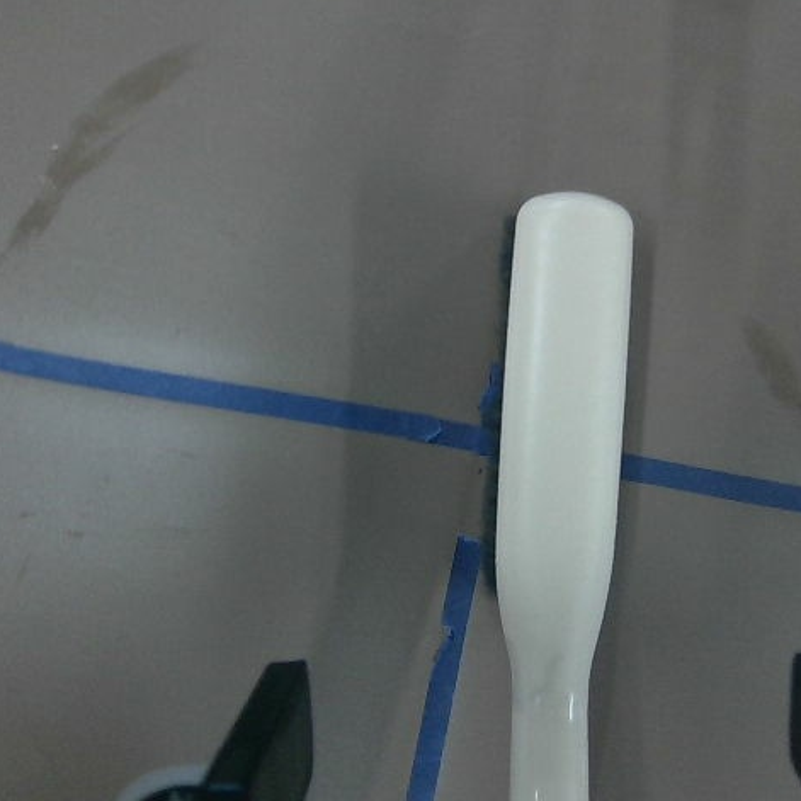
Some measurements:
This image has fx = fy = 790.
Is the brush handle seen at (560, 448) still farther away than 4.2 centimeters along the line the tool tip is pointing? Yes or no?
Yes.

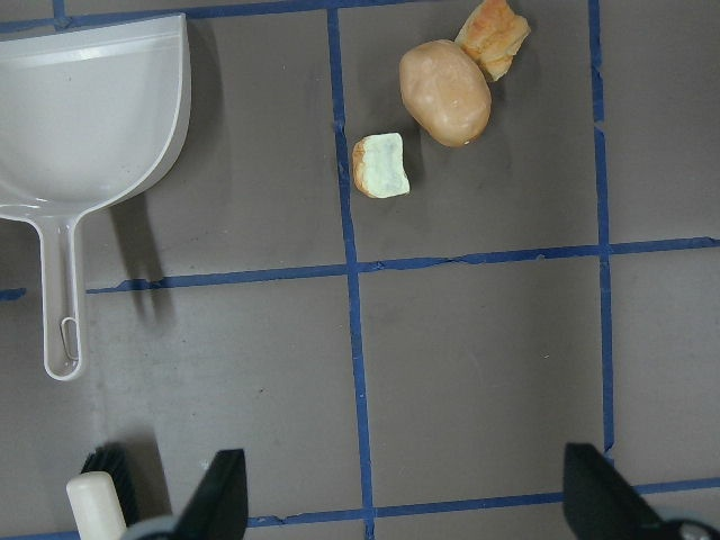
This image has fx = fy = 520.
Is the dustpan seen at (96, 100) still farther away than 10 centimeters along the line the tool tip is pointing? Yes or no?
Yes.

